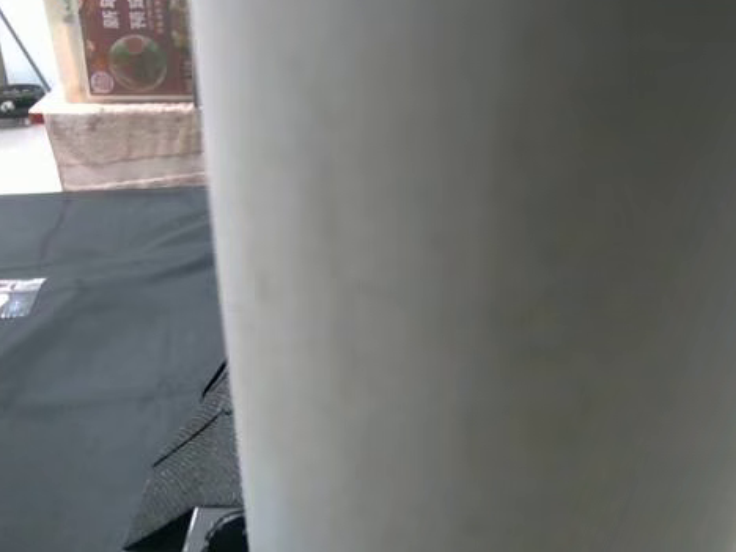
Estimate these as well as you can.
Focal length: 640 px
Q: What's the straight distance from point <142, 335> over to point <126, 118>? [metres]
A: That's roughly 0.669m.
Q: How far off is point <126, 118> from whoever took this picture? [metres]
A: Roughly 1.006m from the viewpoint.
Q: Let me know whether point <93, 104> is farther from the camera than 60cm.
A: Yes.
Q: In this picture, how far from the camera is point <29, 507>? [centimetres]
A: Around 32.1cm.
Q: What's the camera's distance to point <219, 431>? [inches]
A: It's about 3.0in away.
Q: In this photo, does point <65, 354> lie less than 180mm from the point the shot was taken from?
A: No.
